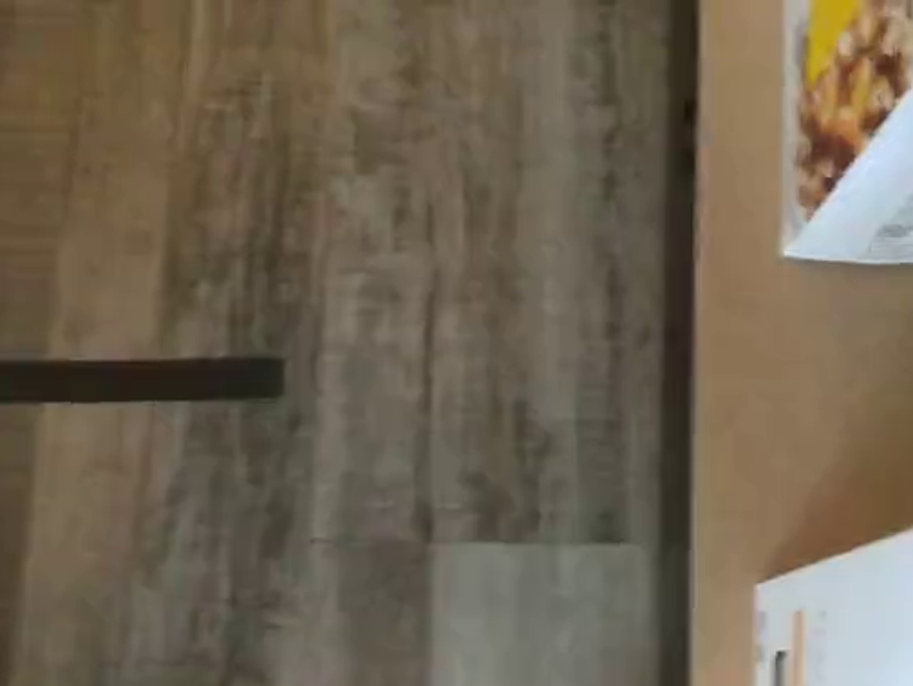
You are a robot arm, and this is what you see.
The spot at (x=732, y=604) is 0 mm above the work surface.
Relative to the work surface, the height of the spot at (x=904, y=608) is 152 mm.
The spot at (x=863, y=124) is 93 mm above the work surface.
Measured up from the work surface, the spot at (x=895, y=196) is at 63 mm.
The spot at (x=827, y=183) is 56 mm above the work surface.
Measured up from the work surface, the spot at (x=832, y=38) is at 73 mm.
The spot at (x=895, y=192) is 67 mm above the work surface.
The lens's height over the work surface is 397 mm.
